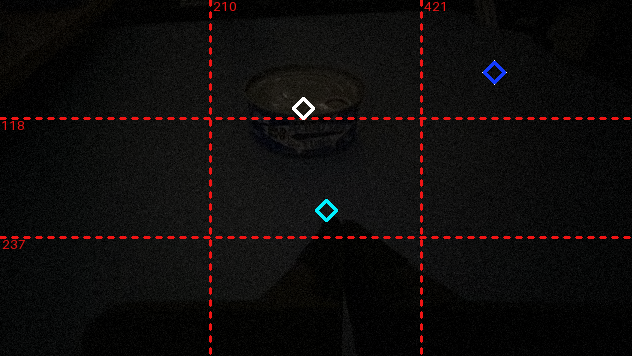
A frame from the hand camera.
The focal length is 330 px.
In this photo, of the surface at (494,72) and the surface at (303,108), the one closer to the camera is the surface at (303,108).
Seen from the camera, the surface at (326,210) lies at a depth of 18.5 centimetres.
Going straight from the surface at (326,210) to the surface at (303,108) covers 7.5 centimetres.
